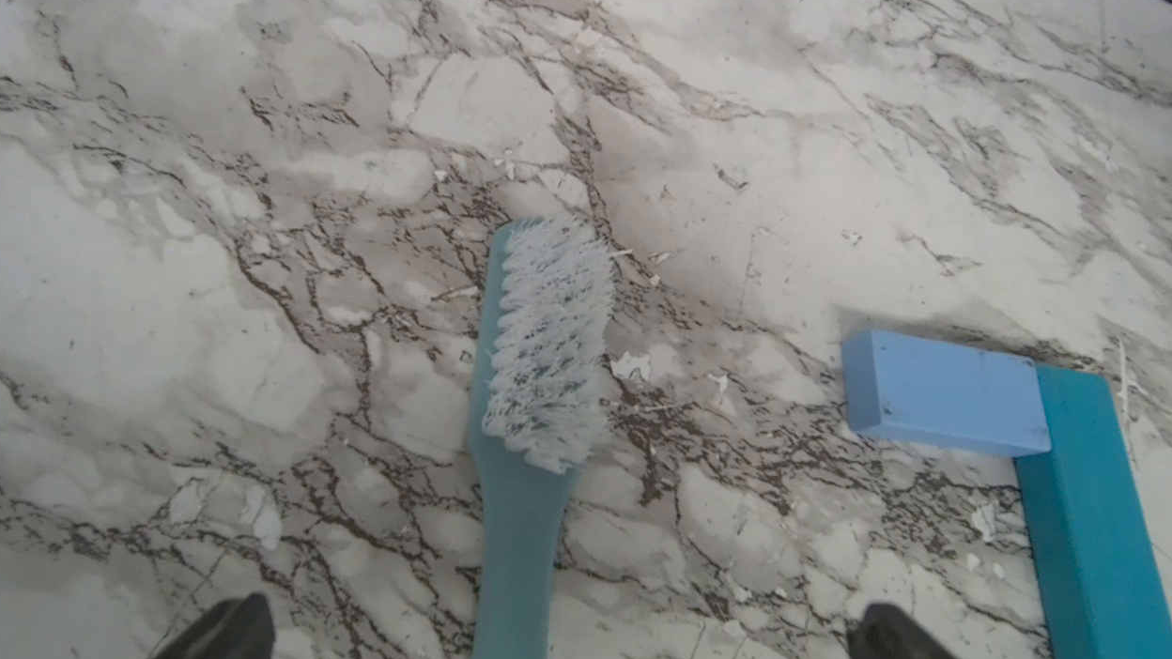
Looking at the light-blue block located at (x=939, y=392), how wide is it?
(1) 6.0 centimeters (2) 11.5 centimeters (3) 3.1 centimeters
(3) 3.1 centimeters
